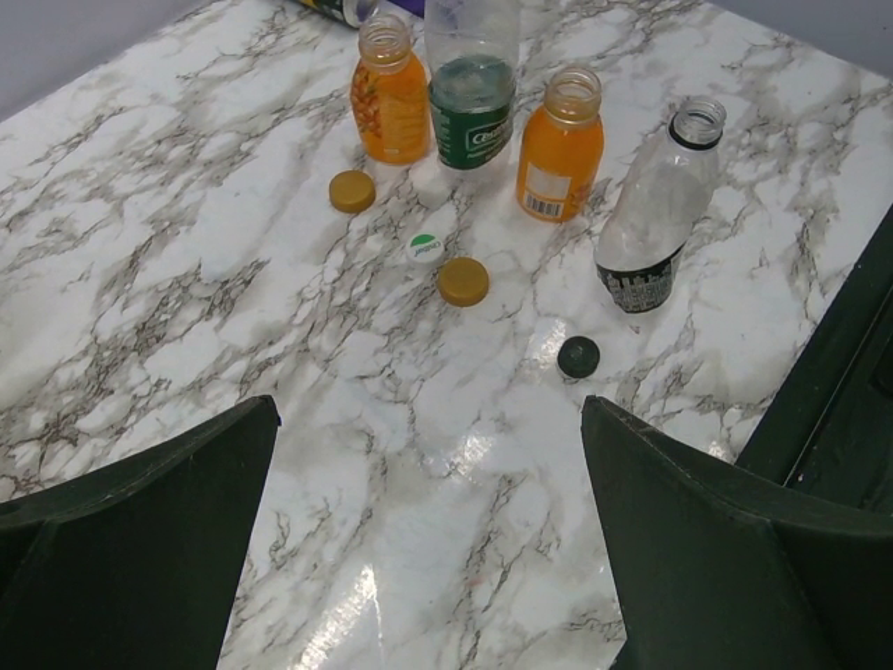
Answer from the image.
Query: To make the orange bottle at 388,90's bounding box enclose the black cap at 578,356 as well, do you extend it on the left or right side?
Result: Right.
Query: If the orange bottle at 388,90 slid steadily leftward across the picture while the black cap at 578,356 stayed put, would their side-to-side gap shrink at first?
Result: No.
